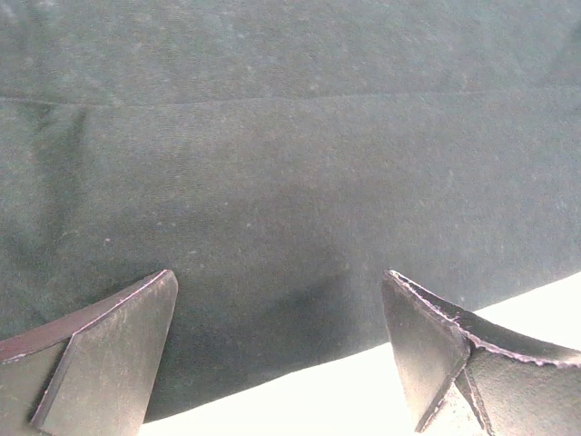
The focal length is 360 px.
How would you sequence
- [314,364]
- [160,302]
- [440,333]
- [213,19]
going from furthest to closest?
1. [314,364]
2. [213,19]
3. [160,302]
4. [440,333]

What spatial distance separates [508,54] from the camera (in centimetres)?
21.0

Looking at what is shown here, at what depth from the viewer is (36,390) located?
0.222ft

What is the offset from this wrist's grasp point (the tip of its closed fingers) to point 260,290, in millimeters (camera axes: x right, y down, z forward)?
(-9, 8, 19)

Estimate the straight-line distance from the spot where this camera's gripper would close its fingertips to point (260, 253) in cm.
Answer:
2.2

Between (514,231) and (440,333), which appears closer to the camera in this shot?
(440,333)

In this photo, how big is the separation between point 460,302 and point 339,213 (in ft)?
0.30

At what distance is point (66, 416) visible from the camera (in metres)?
0.08

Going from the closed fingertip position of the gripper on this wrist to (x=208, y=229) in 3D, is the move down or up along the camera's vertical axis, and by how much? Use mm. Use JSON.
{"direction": "up", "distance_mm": 21}

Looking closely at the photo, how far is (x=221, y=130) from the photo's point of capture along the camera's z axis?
0.16m

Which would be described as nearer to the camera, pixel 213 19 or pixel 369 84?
pixel 213 19

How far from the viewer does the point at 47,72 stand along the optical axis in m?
0.14

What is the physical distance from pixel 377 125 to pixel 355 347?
115 mm

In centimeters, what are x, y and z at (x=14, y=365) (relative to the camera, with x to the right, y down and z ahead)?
(-5.0, 2.6, 6.3)

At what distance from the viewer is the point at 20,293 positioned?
0.439 feet

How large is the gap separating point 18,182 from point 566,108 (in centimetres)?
30.1

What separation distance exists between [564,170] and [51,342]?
0.914 ft

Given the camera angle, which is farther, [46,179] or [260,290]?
[260,290]

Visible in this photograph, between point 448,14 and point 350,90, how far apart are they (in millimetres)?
79

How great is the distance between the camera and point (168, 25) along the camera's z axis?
0.493 feet

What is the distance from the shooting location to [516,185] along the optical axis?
0.701ft

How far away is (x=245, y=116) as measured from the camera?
161mm

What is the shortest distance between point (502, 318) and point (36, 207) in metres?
0.24

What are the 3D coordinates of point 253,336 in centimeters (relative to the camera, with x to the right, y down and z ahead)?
(-2.0, 5.5, 16.7)

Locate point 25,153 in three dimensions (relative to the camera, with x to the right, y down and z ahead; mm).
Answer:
(-104, -26, 134)

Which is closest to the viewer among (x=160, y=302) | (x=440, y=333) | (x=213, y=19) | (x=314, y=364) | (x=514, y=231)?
(x=440, y=333)

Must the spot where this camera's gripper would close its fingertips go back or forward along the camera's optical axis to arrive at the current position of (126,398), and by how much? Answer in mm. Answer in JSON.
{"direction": "back", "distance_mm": 44}
